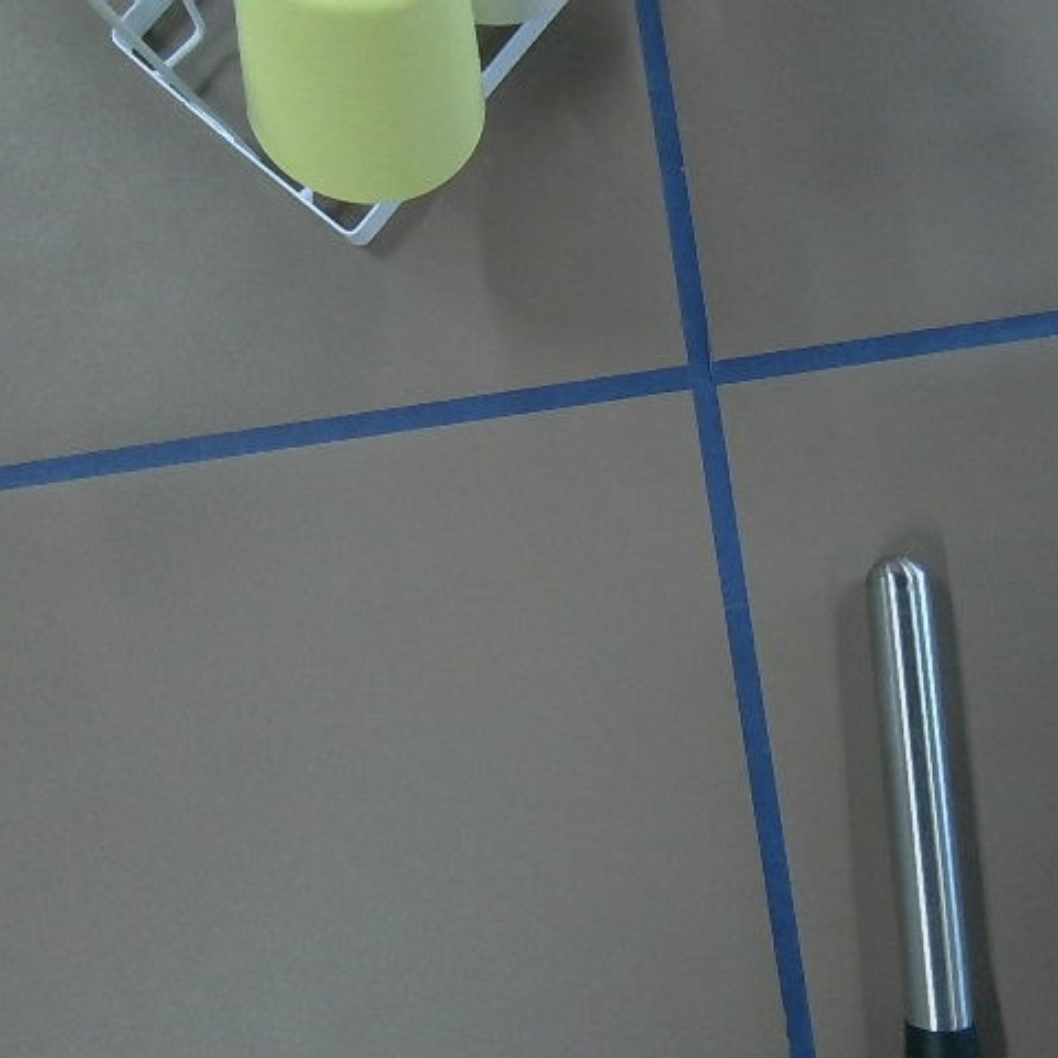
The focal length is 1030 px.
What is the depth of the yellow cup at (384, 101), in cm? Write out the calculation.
Real size ≈ 7.0 cm
Endpoints: (247, 101), (483, 101)
Apparent size = 483 - 247 = 236 px
Distance = focal length * real size / apparent size = 1030 * 7.0 / 236 = 30.6 cm
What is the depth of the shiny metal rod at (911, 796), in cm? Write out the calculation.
Real size ≈ 2.3 cm
Endpoints: (890, 798), (951, 793)
Apparent size = sqrt((951 - 890)^2 + (798 - 793)^2) = 61 px
Distance = focal length * real size / apparent size = 1030 * 2.3 / 61 = 38.8 cm
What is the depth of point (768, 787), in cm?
39.9
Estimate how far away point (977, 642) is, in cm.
39.9
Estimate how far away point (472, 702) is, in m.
0.40
